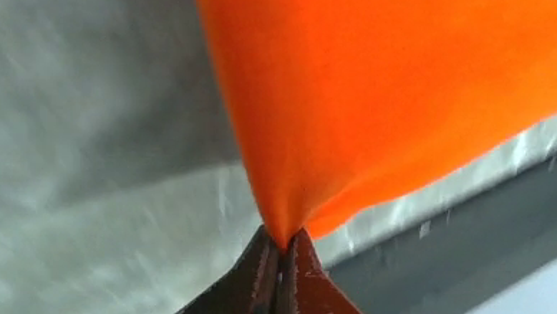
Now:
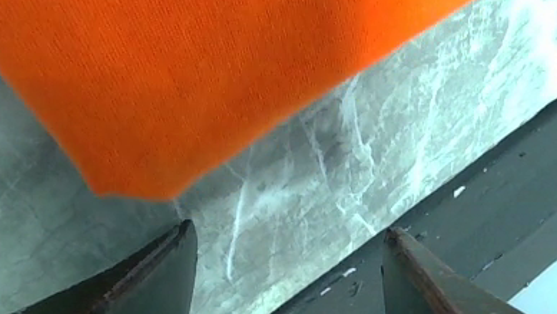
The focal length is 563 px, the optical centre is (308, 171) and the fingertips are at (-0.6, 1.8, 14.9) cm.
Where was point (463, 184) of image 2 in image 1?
[428, 225]
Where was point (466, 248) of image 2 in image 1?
[414, 281]
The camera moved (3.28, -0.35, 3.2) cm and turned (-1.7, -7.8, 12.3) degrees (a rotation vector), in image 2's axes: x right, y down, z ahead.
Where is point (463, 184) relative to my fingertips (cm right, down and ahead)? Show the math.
Same point in image 1: (428, 225)
Lens distortion: small
Corrected for the turn = (428, 225) rotated by (1.7, 7.8, -12.3) degrees = (518, 174)
Parallax in x = 518 - 463 = 55 px
Pixels from centre = 518 - 308 = 210 px
Depth = (focal length * move right - pixels from centre * move ahead) / parallax = (563 * 3.28 - 210 * 3.2) / 55 = (1846.64 - 672) / 55 = 1174.64 / 55 = 21.4 cm
Right of the camera = (x - centre x) * depth / focal length = (463 - 308) * 21.4 / 563 = 5.9 cm
Down from the camera = (y - centre y) * depth / focal length = (184 - 171) * 21.4 / 563 = 0.5 cm
Offset = (right, down, depth) - fingertips = (5.9, 0.5, 21.4) - (-0.6, 1.8, 14.9) = (6.5, -1.3, 6.5) cm
Is that point where the fingertips would close? no
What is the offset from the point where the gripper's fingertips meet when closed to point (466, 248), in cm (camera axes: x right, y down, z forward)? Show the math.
Same point in image 1: (414, 281)
Lens distortion: small
Corrected for the turn = (414, 281) rotated by (1.7, 7.8, -12.3) degrees = (515, 233)
Parallax in x = 515 - 466 = 49 px
Pixels from centre = 515 - 308 = 207 px
Depth = (focal length * move right - pixels from centre * move ahead) / parallax = (563 * 3.28 - 207 * 3.2) / 49 = (1846.64 - 662.4) / 49 = 1184.24 / 49 = 24.2 cm
Right of the camera = (x - centre x) * depth / focal length = (466 - 308) * 24.2 / 563 = 6.8 cm
Down from the camera = (y - centre y) * depth / focal length = (248 - 171) * 24.2 / 563 = 3.3 cm
Offset = (right, down, depth) - fingertips = (6.8, 3.3, 24.2) - (-0.6, 1.8, 14.9) = (7.4, 1.5, 9.3) cm
Is that point where the fingertips would close? no
